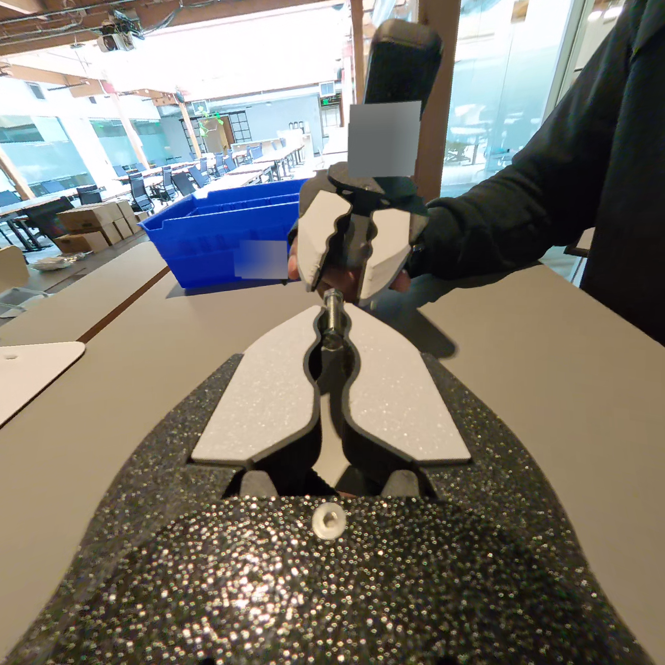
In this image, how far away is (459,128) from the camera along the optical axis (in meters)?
3.645

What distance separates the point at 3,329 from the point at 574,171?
0.745 meters

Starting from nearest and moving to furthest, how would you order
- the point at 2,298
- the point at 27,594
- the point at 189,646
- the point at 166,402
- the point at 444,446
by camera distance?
the point at 189,646, the point at 444,446, the point at 27,594, the point at 166,402, the point at 2,298

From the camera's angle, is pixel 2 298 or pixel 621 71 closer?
pixel 621 71

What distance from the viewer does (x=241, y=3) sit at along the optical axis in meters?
4.111

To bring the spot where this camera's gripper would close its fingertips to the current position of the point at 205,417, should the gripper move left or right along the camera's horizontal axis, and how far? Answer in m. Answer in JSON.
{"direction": "left", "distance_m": 0.033}

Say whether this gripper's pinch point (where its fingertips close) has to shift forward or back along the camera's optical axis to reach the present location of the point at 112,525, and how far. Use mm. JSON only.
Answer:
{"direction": "back", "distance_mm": 92}

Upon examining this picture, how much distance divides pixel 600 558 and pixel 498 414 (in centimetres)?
8.4

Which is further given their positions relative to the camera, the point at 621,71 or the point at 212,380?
the point at 621,71

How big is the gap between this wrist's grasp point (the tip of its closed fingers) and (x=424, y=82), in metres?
0.165

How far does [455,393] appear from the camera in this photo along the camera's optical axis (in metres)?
0.082

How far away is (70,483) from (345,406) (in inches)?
9.16

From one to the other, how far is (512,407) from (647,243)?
0.192 m

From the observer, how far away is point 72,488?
189mm

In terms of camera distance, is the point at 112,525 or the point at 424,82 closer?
the point at 112,525

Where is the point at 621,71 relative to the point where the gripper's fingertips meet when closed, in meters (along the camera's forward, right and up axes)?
(0.111, 0.264, 0.229)

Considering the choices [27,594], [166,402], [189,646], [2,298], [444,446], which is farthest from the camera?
[2,298]

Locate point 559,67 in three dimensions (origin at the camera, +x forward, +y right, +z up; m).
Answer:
(2.123, 1.730, 2.020)

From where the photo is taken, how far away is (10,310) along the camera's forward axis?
1.381 m

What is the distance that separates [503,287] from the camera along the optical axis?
0.337 meters

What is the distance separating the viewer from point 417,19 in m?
1.237

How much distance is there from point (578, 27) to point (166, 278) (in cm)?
327.3

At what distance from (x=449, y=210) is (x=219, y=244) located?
30.0 centimetres

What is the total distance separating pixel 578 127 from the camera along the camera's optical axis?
28.9 centimetres

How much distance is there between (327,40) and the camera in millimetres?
4766

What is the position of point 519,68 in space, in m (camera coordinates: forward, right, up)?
(2.678, 1.797, 2.535)

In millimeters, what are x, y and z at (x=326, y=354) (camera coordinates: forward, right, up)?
(272, -6, -21)
